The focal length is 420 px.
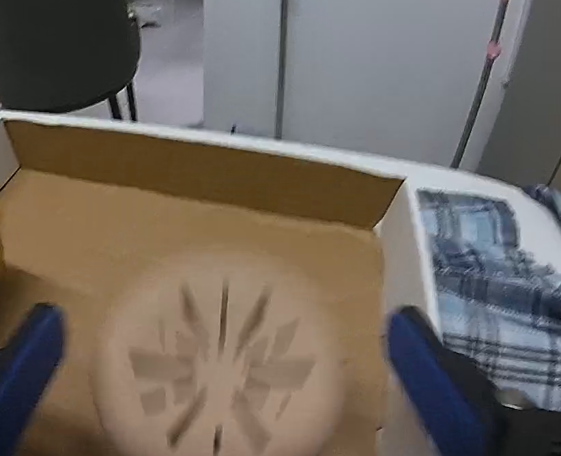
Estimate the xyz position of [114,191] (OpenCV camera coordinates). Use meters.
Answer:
(-0.096, -0.021, 0.230)

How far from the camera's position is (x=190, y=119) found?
1.715 meters

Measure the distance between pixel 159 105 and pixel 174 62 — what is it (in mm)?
478

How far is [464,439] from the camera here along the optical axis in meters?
0.075

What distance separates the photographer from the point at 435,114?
122.2 cm

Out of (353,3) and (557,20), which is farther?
(353,3)

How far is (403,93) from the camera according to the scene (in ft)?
3.941

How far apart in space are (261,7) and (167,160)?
106.8cm

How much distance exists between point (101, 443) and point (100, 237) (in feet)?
0.361

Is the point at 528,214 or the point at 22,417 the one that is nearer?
the point at 22,417

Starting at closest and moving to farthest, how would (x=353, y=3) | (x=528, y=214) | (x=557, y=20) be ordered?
(x=528, y=214) < (x=557, y=20) < (x=353, y=3)

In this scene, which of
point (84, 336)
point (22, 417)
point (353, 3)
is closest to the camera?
point (22, 417)

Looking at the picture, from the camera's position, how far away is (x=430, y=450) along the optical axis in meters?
0.116

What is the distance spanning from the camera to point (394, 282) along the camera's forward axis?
0.645ft

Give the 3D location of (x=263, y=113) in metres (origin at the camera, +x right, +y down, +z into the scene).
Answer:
(-0.053, -0.375, 1.349)

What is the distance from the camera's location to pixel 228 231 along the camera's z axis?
222 millimetres

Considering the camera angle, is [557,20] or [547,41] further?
[547,41]

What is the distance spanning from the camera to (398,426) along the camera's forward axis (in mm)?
145

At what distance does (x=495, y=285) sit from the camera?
20.6 centimetres

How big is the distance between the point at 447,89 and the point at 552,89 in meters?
0.396

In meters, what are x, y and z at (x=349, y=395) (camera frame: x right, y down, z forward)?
(0.031, 0.071, 0.168)

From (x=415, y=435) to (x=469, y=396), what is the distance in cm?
6.2

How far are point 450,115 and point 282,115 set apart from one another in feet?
1.790
